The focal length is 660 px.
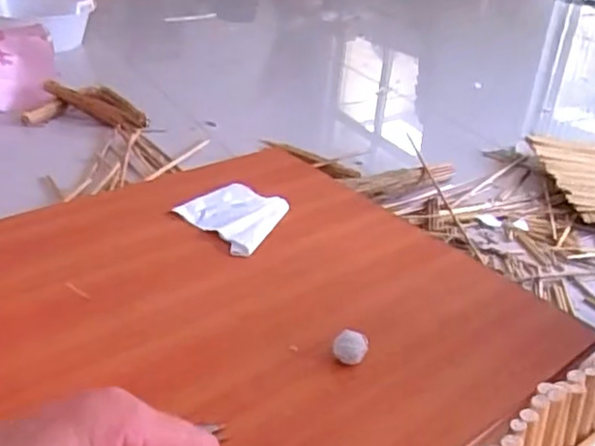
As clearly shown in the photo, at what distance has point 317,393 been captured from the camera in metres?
0.72

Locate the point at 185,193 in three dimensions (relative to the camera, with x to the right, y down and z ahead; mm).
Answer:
(-185, -50, 1093)

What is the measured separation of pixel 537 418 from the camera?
0.812 feet

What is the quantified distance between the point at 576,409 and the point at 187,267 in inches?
27.40

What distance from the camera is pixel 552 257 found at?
4.657 ft

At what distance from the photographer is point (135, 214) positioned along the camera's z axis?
39.59 inches

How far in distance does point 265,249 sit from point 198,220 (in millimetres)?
123

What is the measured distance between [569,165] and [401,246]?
97.6 cm

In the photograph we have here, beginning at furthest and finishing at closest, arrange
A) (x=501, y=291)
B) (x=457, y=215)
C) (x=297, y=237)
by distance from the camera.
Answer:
(x=457, y=215)
(x=297, y=237)
(x=501, y=291)

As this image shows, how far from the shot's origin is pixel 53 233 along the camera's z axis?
96.4cm

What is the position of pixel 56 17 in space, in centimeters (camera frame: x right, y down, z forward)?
(-85.9, -73.2, 235.7)

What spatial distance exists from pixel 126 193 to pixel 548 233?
0.97m

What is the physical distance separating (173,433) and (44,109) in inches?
71.25

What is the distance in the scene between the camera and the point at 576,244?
4.871 ft

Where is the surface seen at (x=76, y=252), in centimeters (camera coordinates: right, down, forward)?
(-30.6, 4.0, 92.4)

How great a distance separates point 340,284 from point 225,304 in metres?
0.16

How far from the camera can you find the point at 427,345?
32.69 inches

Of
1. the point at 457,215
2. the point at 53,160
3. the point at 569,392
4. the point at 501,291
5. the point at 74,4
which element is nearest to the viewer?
the point at 569,392

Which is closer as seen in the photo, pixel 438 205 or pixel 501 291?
pixel 501 291

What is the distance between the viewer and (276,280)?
893 millimetres

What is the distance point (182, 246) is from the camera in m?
0.96

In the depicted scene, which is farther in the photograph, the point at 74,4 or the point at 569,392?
the point at 74,4

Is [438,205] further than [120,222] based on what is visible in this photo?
Yes
